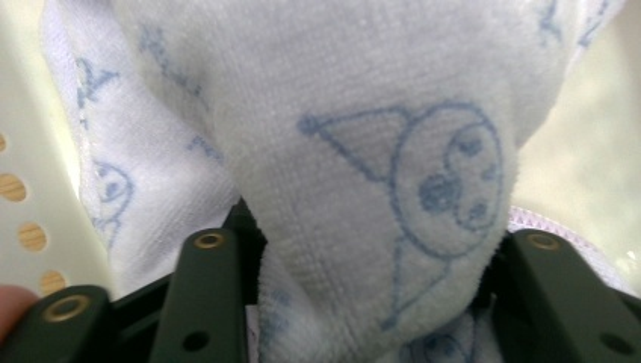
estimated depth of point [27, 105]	11.3 centimeters
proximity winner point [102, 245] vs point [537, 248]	point [537, 248]
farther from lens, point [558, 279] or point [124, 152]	point [124, 152]
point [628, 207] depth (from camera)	11.4 centimeters
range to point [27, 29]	11.0 centimeters
